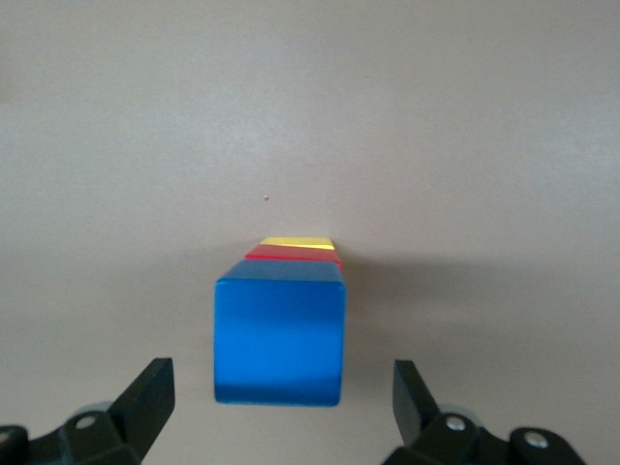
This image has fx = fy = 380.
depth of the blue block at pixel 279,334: 13.6 cm
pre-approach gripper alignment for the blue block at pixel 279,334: 0.1 cm to the left / 2.6 cm up
